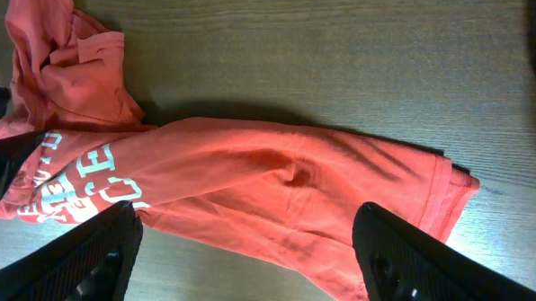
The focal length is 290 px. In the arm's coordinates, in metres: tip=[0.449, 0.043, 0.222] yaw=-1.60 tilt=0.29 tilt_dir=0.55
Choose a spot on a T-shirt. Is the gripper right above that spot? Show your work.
T-shirt: pixel (253, 187)
Going straight down, the gripper lands at: (280, 134)
Gap right in the image ≈ -0.030 m
Gap up in the image ≈ -0.066 m
Image right, in the arm's axes = (cos(yaw), sin(yaw)) = (cos(-1.60), sin(-1.60)) = (-0.029, -1.000)
Image up, in the arm's axes = (-sin(yaw), cos(yaw)) = (1.000, -0.029)
Move = gap right * image right + gap up * image up = -0.030 * (-0.029, -1.000) + (-0.066) * (1.000, -0.029) = (-0.065, 0.032) m
Goal = tip + move = (0.449, 0.043) + (-0.065, 0.032) = (0.384, 0.075) m
Length of the move = sqrt((-0.065)^2 + 0.032^2) = 0.072 m
Lined up (within 0.02 m)? 0.072 >= 0.02, so no
